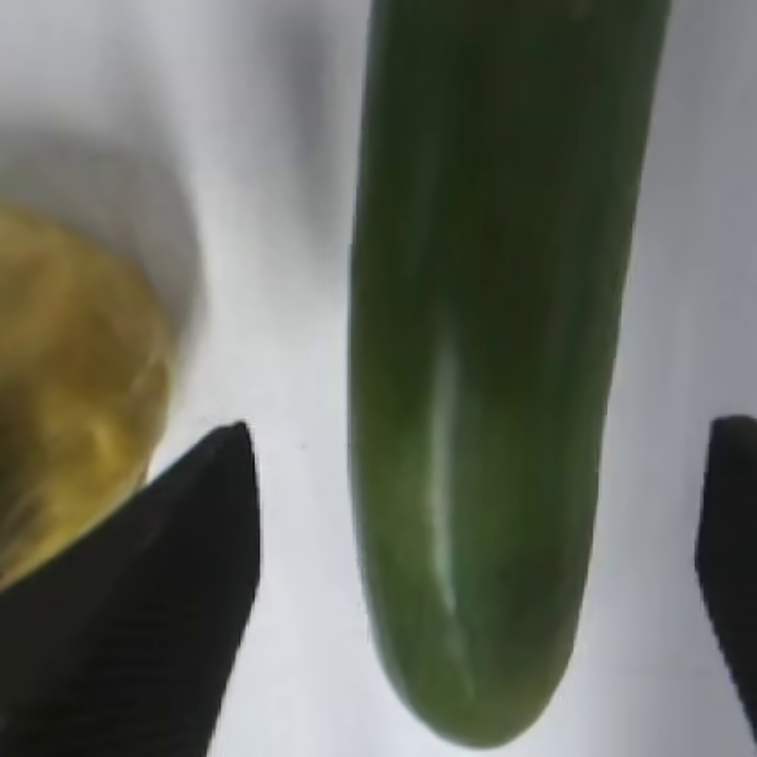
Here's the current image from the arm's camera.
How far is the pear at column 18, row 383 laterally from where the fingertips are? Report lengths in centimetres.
6.4cm left
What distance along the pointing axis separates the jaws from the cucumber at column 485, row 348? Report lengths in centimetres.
1.8cm
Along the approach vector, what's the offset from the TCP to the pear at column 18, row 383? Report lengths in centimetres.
1.0cm
